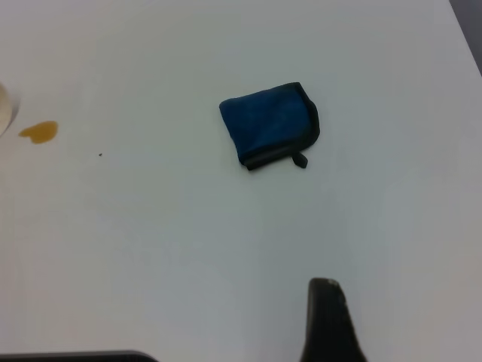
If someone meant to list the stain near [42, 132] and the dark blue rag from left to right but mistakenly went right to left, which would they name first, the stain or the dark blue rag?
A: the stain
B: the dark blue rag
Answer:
B
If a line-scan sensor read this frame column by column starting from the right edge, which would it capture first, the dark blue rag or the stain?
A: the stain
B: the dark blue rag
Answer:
B
